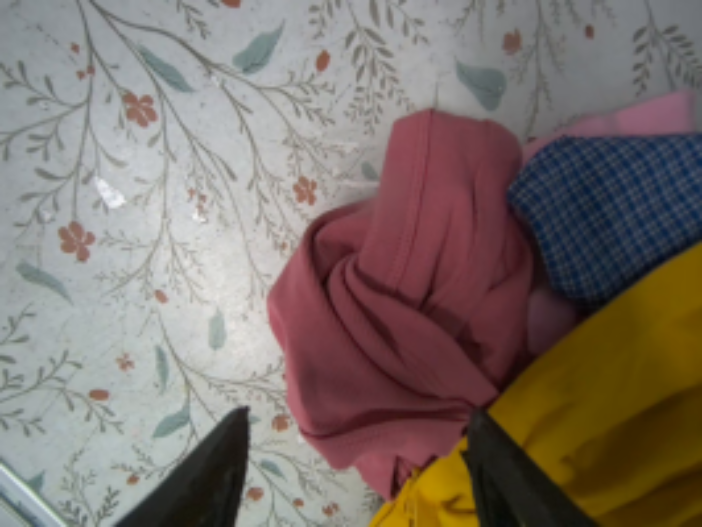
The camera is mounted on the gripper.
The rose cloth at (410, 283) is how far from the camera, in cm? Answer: 12.1 centimetres
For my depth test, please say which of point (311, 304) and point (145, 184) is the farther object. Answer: Point (145, 184)
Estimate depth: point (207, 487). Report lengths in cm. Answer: 6.9 centimetres
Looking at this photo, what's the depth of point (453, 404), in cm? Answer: 12.8 centimetres
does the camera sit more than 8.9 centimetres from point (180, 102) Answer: Yes
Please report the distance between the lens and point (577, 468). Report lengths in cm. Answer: 13.8 centimetres
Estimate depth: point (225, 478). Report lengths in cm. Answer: 7.9 centimetres
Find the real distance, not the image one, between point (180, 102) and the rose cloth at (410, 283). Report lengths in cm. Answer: 14.1 centimetres
